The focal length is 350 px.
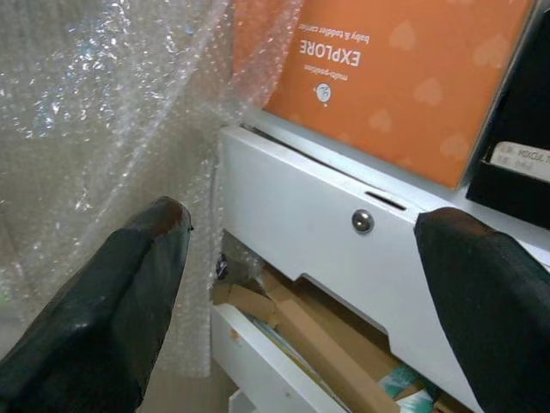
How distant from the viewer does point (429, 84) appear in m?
0.241

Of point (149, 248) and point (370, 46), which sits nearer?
point (149, 248)

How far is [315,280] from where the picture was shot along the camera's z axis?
365mm

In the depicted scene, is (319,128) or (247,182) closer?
(319,128)

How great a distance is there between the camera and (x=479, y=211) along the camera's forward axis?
245mm

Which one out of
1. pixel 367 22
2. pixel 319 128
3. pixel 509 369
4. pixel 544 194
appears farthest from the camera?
pixel 319 128

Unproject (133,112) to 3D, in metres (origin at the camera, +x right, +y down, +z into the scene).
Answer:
(-0.107, -0.071, 0.268)

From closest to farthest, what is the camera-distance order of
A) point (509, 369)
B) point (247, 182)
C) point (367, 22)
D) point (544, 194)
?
point (509, 369)
point (544, 194)
point (367, 22)
point (247, 182)

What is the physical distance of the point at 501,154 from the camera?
0.220m

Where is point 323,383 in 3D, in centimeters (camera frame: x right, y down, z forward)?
(6.1, 21.6, 42.4)

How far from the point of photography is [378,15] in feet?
0.819

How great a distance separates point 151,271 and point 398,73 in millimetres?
242

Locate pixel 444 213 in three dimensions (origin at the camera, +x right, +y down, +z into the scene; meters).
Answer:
(0.045, 0.002, 0.092)

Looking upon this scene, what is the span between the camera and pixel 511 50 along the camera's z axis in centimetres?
20.1

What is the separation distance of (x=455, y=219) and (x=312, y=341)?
15.03 inches

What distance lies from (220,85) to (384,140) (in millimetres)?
145

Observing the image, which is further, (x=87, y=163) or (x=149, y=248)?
(x=87, y=163)

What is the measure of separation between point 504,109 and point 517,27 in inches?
1.77

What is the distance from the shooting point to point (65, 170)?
0.276m

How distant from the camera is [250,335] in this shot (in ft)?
1.574

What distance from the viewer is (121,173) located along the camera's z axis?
0.895ft

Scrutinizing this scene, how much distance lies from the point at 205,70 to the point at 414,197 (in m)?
0.192

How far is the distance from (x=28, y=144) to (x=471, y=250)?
11.58 inches
